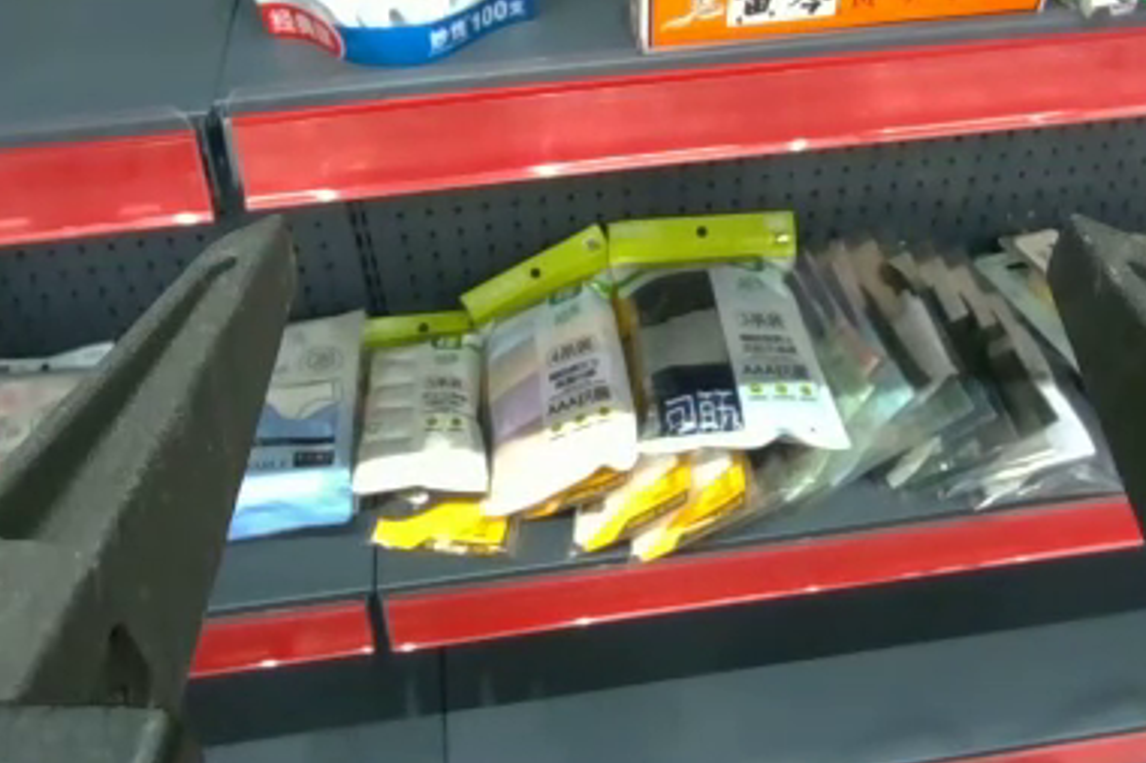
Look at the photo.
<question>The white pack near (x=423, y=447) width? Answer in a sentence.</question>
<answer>Measured across, the white pack near (x=423, y=447) comes to 8.5 cm.</answer>
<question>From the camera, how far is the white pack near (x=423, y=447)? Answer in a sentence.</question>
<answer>The distance between the lens and the white pack near (x=423, y=447) is 74.2 cm.</answer>
